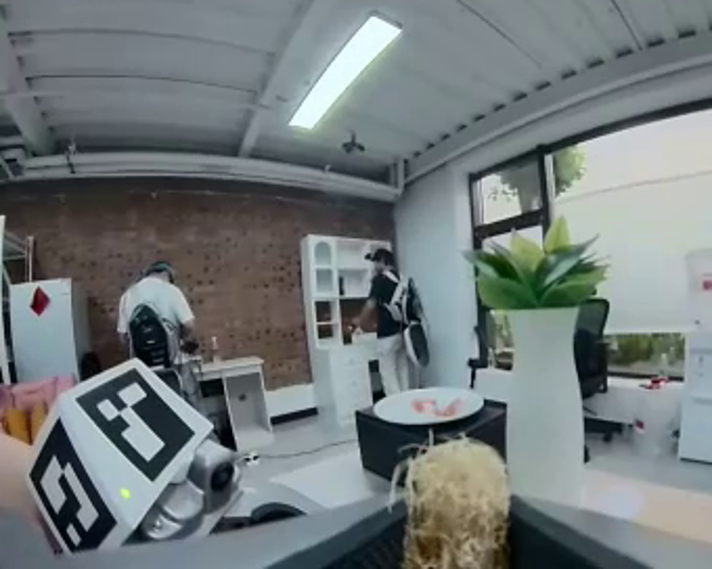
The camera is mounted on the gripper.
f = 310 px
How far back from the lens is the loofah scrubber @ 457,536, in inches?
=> I'd estimate 2.6 inches.
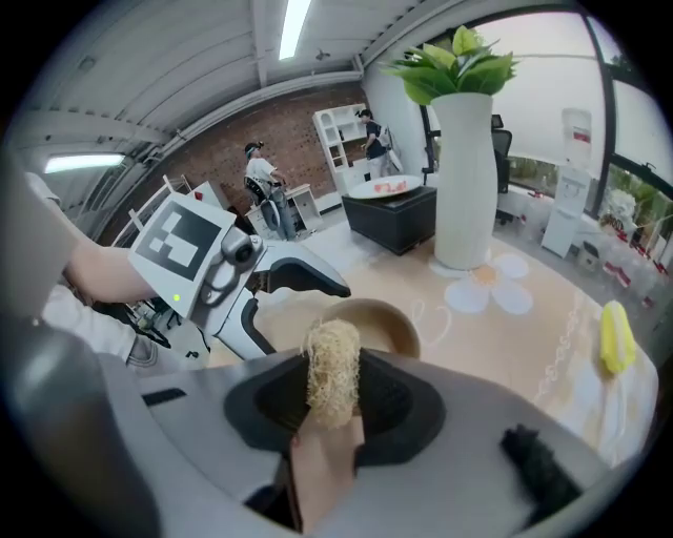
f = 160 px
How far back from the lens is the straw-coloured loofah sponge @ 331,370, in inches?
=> I'd estimate 3.1 inches.
